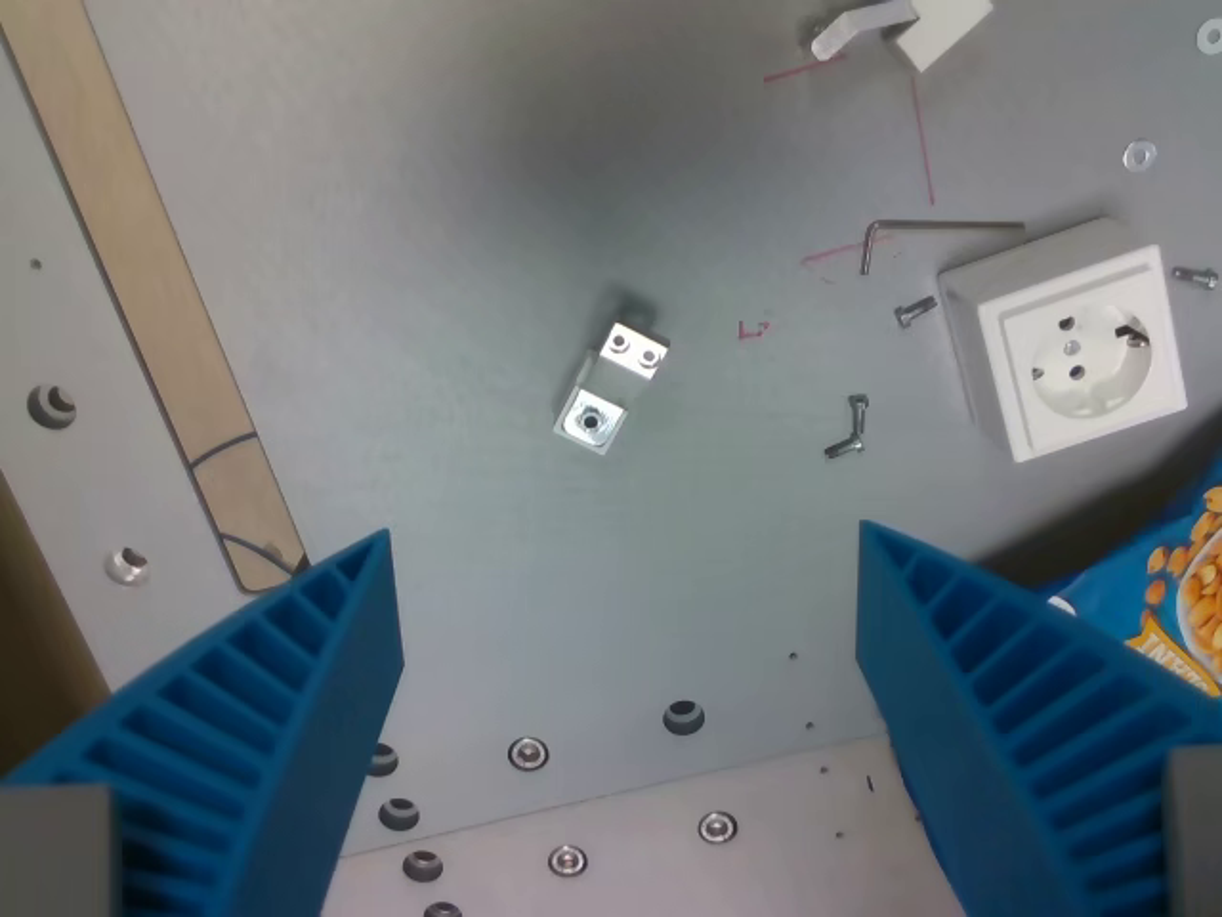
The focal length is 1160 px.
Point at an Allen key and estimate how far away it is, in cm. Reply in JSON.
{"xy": [940, 224], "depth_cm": 38.0}
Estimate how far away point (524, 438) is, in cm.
40.6
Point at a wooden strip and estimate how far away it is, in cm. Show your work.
Pixel: (155, 287)
Opposite edges: (116, 302), (190, 271)
Size in pixels = sqrt((190 - 116)^2 + (302 - 271)^2) = 80 px
True size: about 2.7 cm
Depth = focal length * true size / size in pixels = 1160 * 2.7 / 80 = 39.1 cm
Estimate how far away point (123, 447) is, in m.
0.403
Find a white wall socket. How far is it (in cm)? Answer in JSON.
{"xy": [1070, 341], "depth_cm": 36.7}
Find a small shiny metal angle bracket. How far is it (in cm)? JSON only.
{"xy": [611, 386], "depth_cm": 38.8}
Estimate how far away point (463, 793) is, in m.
0.465
